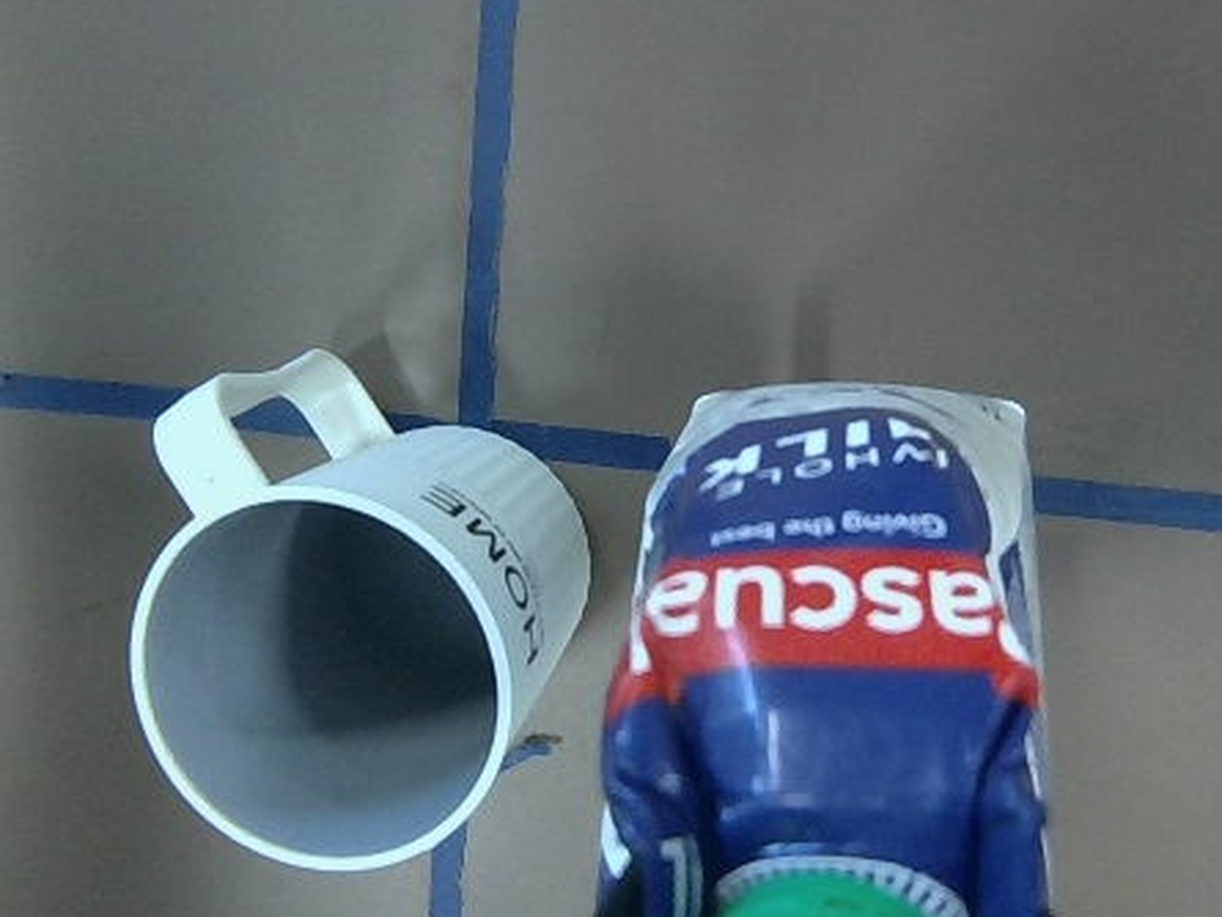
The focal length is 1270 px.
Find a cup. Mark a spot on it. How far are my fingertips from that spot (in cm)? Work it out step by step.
Where the fingertips would meet: pixel (799, 891), depth ≈ 16.0 cm
Cup: pixel (352, 630), depth ≈ 34.7 cm
Forward = object depth − fingertip depth = 34.7 − 16.0 = 18.7 cm
Right of the fingertips ≈ -10.9 cm
Down from the fingertips ≈ -0.1 cm
Total distance = √(forward² + right² + down²) = √(18.7² + (-10.9)² + (-0.1)²) = 21.6 cm
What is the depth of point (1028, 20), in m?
0.317
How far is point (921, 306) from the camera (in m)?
0.331
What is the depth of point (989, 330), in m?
0.331
